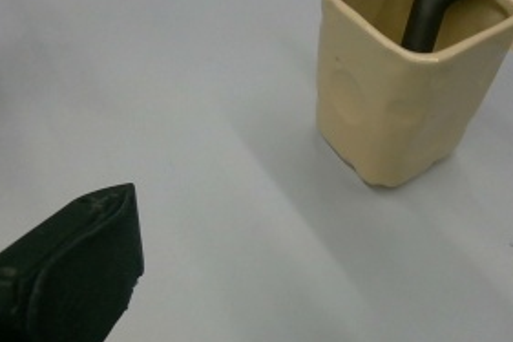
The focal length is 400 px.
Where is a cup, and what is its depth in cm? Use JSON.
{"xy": [409, 83], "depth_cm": 17.9}
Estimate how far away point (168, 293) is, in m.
0.221
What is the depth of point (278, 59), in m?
0.337
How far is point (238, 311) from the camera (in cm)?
21.6
